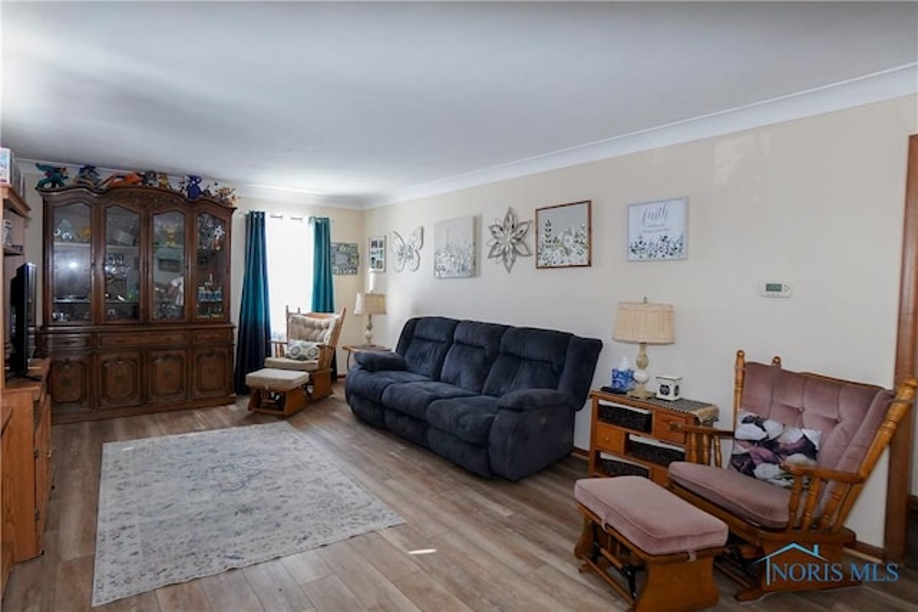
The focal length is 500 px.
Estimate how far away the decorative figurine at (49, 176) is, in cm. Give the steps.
Endpoints: (35, 163), (65, 185)
Real size: about 35.0 cm
Size in pixels = sqrt((65 - 35)^2 + (185 - 163)^2) = 37 px
Depth = focal length * real size / size in pixels = 500 * 35.0 / 37 = 473.0 cm
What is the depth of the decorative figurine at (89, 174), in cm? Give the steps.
Endpoints: (73, 180), (101, 180)
Real size: about 28.0 cm
Size in pixels = 101 - 73 = 28 px
Depth = focal length * real size / size in pixels = 500 * 28.0 / 28 = 500.0 cm
